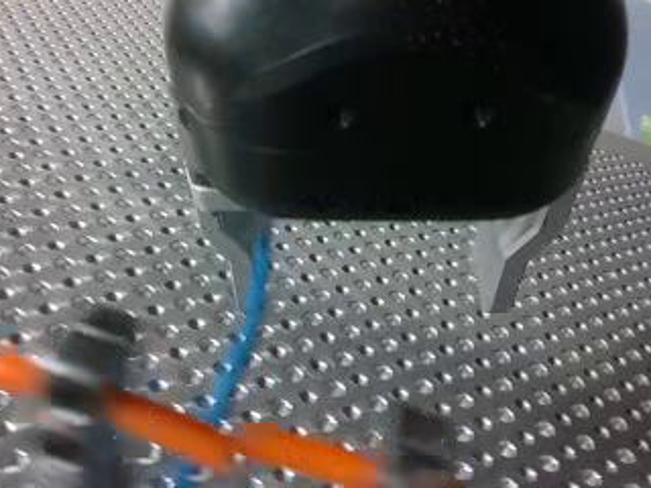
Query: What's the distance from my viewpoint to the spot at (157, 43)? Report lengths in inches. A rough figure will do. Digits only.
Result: 21
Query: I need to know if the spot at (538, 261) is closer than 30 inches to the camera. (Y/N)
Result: Y
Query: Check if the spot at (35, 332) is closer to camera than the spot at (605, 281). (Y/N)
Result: Y
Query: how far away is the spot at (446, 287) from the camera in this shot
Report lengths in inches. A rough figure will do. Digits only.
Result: 14
